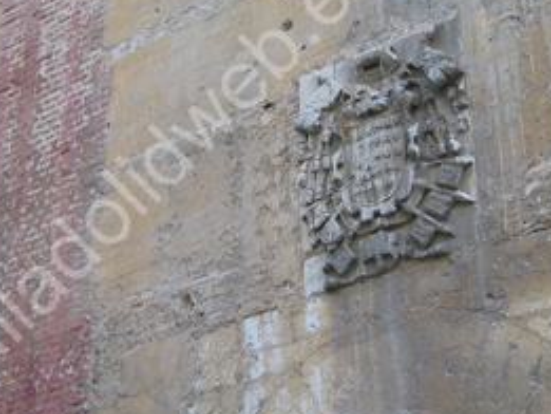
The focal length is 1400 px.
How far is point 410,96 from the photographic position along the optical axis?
7599mm

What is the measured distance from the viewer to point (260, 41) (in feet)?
28.3

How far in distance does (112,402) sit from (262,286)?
4.16ft

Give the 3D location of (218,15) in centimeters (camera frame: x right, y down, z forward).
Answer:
(-37, -123, 896)

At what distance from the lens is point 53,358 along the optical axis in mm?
8947

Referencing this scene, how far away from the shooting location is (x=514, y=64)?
24.2 feet

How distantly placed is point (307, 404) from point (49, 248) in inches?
102

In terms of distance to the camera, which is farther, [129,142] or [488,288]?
[129,142]

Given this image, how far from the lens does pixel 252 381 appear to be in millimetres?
7817

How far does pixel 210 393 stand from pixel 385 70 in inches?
81.8

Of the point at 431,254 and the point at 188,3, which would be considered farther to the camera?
the point at 188,3

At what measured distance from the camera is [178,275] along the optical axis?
8.45 m

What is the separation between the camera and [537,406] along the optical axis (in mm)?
6678

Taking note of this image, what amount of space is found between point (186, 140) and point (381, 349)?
2.16 metres

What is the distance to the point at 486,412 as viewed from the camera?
22.4 feet

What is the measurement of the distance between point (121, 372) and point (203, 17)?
2.35m

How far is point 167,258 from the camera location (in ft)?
28.1

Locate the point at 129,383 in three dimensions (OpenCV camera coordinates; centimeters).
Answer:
(-87, 105, 843)

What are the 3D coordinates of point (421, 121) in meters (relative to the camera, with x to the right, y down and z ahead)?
(0.79, -0.46, 7.55)

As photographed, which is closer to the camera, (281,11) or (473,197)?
(473,197)

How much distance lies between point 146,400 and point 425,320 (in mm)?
1952
